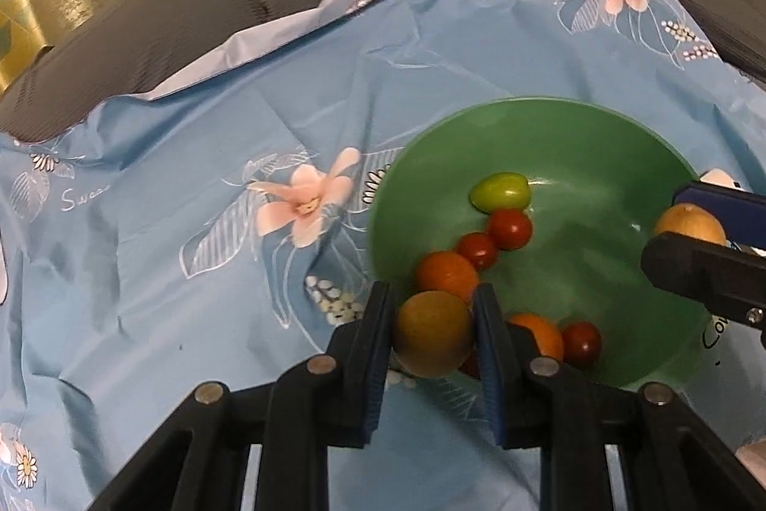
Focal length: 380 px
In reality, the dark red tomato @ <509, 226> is 0.032 m wide.
